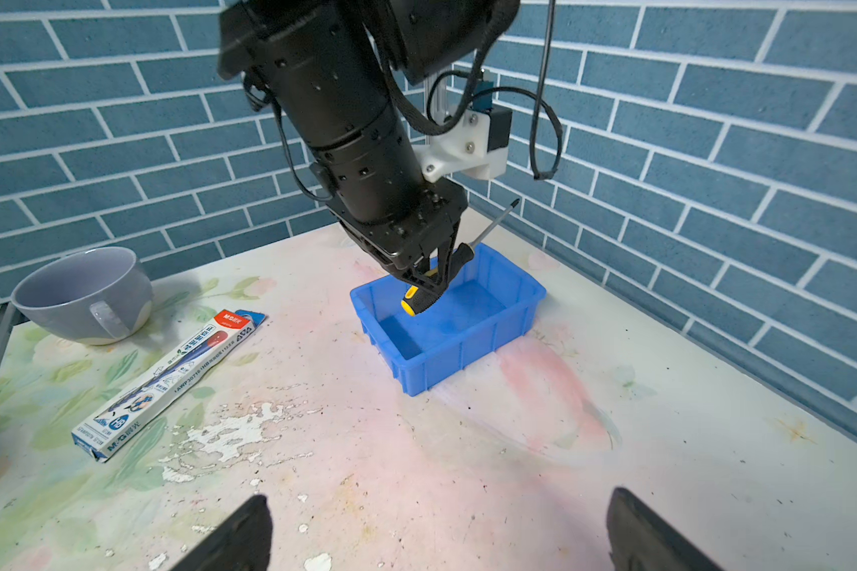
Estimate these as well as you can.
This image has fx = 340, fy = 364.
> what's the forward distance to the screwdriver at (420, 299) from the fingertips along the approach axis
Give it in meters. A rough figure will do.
That'd be 0.20 m.
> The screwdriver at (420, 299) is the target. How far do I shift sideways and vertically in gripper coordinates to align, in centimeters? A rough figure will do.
Move the gripper 1 cm left and 4 cm down.
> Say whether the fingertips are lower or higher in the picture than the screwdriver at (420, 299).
In the picture, the fingertips appear lower than the screwdriver at (420, 299).
